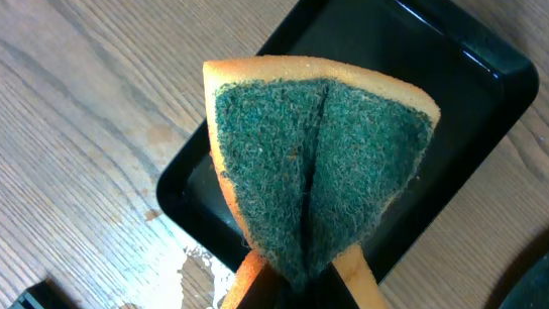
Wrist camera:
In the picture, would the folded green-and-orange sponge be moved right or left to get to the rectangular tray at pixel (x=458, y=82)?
Right
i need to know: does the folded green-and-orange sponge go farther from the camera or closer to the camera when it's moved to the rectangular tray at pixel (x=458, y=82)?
Farther
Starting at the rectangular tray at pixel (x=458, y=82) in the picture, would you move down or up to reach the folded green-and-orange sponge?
Down
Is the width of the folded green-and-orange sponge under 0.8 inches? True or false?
False
